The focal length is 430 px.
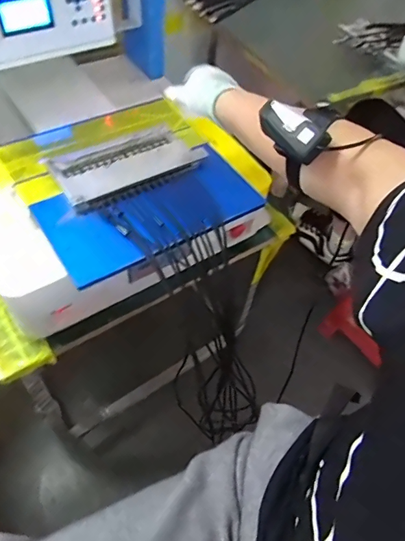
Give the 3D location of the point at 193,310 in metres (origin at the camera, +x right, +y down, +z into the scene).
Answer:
(-0.021, 0.096, 1.038)

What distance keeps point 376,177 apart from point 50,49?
0.615 m

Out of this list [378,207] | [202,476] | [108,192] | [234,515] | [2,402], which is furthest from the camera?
[2,402]

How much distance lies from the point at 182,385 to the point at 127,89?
62.5 centimetres

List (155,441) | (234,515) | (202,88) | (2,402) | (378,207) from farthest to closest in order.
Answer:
1. (2,402)
2. (155,441)
3. (202,88)
4. (234,515)
5. (378,207)

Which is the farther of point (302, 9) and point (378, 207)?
point (302, 9)

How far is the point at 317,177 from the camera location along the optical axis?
1.370ft

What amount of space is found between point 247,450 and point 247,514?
6.8cm

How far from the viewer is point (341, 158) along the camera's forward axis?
15.13 inches

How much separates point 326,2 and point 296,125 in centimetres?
90.8

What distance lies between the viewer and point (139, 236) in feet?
1.858

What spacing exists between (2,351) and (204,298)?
1.596 feet

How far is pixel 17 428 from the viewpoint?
1119mm

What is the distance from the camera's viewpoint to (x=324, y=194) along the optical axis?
16.94 inches

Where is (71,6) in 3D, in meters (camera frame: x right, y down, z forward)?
(-0.213, -0.429, 0.701)

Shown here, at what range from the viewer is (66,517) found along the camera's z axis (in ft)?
3.416

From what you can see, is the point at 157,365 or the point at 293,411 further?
the point at 157,365

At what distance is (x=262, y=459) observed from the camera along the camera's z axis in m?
0.450

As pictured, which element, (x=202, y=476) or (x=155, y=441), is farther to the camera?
(x=155, y=441)

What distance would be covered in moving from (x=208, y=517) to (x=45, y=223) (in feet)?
1.327

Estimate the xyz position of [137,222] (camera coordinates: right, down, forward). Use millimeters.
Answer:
(-87, -65, 576)

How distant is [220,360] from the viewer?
698 millimetres

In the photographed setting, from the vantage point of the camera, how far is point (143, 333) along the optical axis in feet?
3.511
